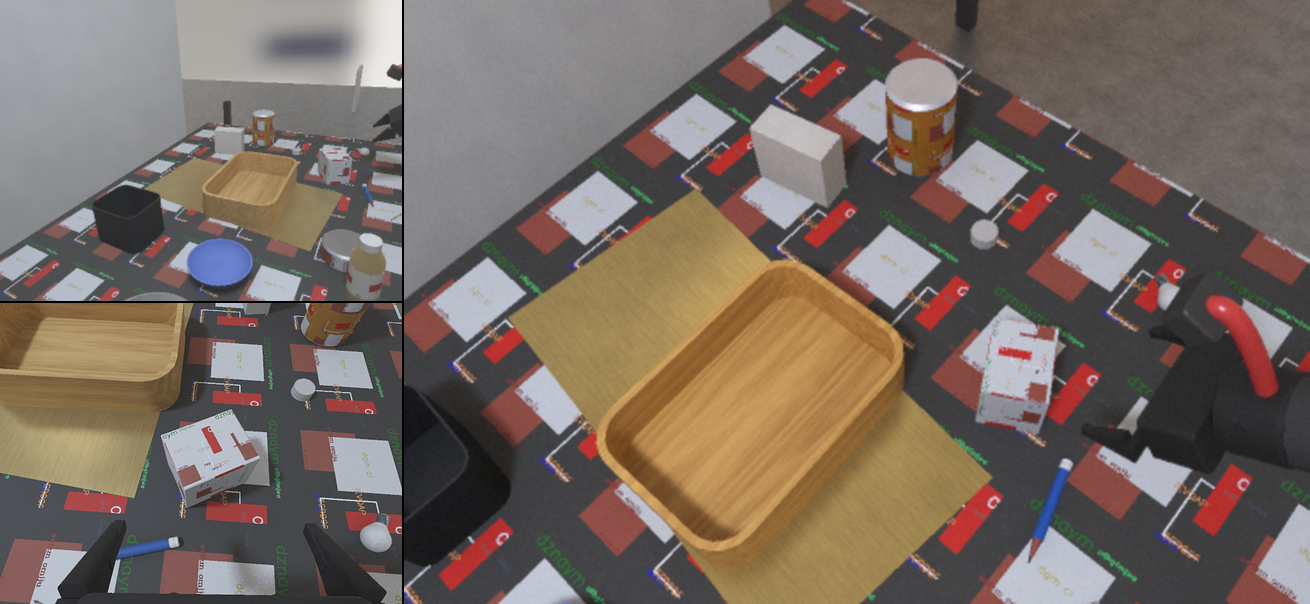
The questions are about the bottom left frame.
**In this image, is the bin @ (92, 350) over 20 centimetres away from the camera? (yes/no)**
Yes

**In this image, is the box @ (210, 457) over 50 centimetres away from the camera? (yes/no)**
No

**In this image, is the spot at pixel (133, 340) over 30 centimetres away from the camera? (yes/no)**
Yes

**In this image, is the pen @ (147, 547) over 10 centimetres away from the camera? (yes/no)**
Yes

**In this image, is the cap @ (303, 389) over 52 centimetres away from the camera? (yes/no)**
No

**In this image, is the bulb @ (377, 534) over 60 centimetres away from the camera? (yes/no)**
No

